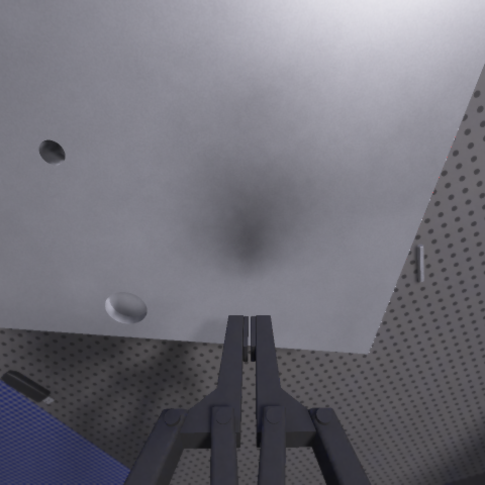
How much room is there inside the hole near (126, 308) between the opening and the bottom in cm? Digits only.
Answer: 0.5
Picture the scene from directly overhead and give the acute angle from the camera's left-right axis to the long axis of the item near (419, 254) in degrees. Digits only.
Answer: 74
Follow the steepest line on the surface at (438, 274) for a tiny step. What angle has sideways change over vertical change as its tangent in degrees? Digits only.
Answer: 90
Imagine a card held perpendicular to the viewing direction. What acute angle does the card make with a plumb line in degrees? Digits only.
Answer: 61
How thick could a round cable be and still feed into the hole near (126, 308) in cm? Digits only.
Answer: 2.0
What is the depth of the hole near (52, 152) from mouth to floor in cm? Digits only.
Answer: 1.2
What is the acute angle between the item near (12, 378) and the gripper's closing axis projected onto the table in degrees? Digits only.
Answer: 53
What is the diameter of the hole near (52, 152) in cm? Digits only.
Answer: 1.0
